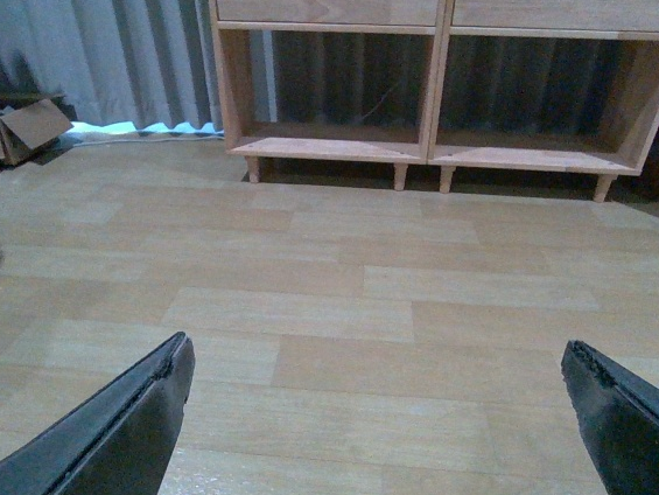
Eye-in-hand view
Operator: hey which is further back, the surface at <111, 14> or the surface at <308, 251>
Robot: The surface at <111, 14>
Operator: the shelf at <437, 85> further than 60 centimetres from cam
Yes or no?
Robot: Yes
Operator: Need to know the nearer one: the surface at <294, 239> or the surface at <195, 334>.
Robot: The surface at <195, 334>
Operator: Kindly provide the distance between the surface at <349, 402> and the shelf at <437, 85>.
Robot: 89.6 centimetres
Operator: Give me the direct distance from the surface at <111, 14> to the surface at <353, 353>.
Robot: 150.7 centimetres
Operator: From this vantage point, how far off is the surface at <349, 402>?
Robot: 72.5 centimetres
Operator: Calculate the distance from the surface at <195, 334> to the surface at <308, 251>.
Robot: 34.5 centimetres
Operator: Does the surface at <353, 353> appear deeper in the image than the surface at <399, 160>? Yes or no?
Robot: No
